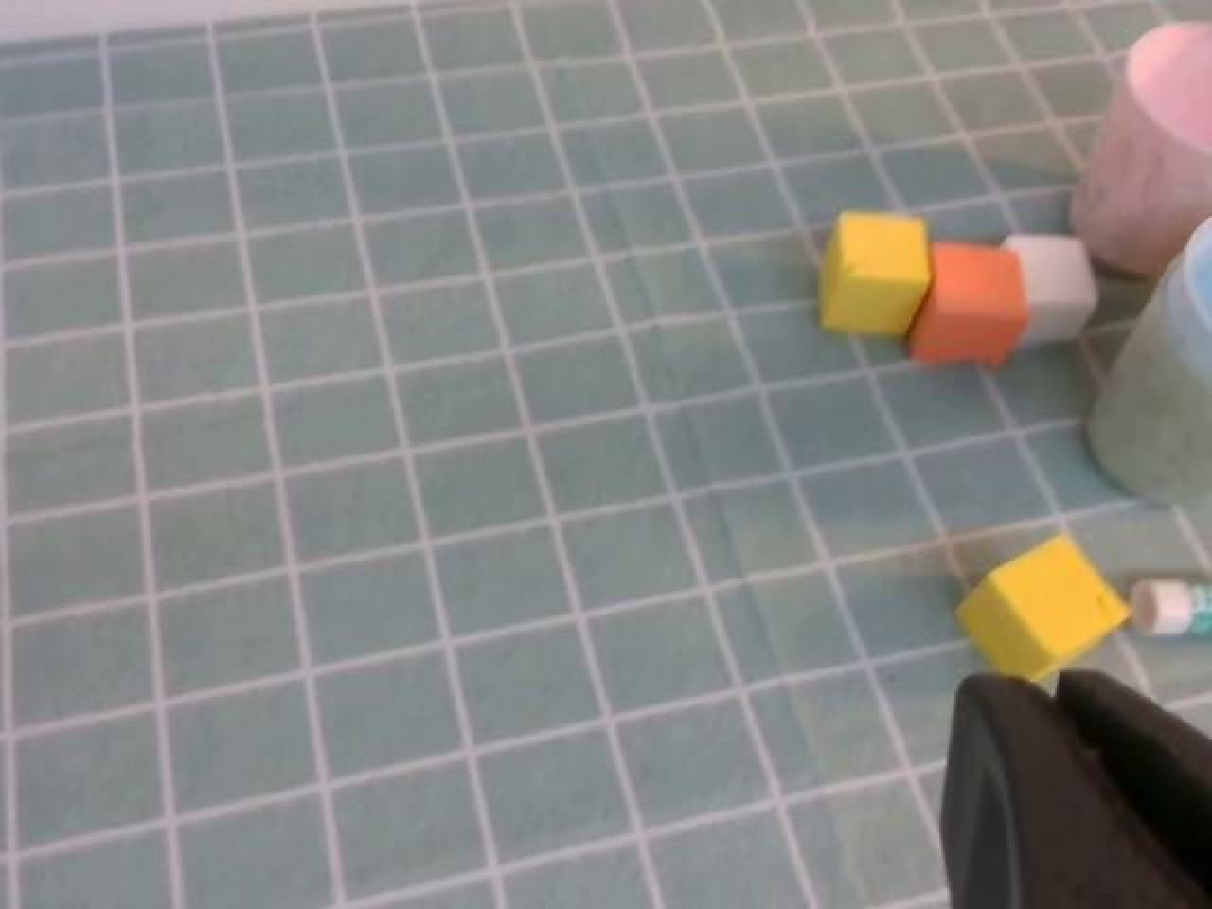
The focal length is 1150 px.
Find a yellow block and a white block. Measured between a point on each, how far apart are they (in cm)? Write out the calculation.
Yellow block: at (1042, 606), depth ≈ 38.9 cm
White block: at (1057, 275), depth ≈ 47.4 cm
Offset across the image ≈ 13.1 cm
Depth offset = 47.4 − 38.9 = 8.5 cm
Distance = √(offset across the image² + depth offset²) = √(13.1² + 8.5²) = 15.6 cm
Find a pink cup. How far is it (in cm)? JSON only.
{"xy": [1142, 197], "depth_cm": 47.4}
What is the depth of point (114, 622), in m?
0.400
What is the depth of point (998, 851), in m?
0.099
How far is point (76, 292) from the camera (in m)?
0.468
